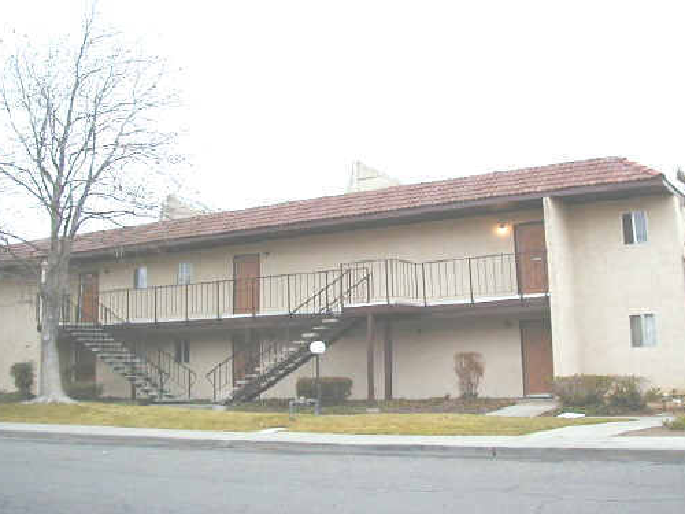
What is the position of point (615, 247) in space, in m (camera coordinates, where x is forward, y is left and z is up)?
(20.00, -6.59, 0.23)

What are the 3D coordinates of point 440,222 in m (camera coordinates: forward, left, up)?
(22.00, -2.58, 0.90)

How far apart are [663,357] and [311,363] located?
935cm

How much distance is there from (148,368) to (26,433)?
10095mm

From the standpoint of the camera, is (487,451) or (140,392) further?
(140,392)

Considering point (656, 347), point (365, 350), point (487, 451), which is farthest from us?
point (365, 350)

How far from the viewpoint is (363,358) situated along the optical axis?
900 inches

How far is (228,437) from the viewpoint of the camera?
562 inches

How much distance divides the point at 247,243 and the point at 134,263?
14.7 feet

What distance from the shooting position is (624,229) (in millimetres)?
20047

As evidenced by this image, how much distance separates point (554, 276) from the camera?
18995mm

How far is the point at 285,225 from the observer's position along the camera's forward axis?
2263 cm

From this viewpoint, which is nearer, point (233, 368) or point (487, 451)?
point (487, 451)

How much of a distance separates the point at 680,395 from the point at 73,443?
12.7 meters

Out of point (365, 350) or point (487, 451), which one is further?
point (365, 350)

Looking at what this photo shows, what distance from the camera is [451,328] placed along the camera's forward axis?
2179 cm

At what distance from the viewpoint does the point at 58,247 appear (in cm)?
2224

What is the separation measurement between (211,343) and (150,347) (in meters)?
2.57

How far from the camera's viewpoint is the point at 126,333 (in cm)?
2605

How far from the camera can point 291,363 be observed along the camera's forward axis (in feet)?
69.7

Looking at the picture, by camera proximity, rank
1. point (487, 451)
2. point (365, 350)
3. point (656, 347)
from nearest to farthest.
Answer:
point (487, 451) → point (656, 347) → point (365, 350)

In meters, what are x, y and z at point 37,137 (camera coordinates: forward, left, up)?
(21.06, 7.62, 2.98)

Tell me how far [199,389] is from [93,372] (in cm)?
430
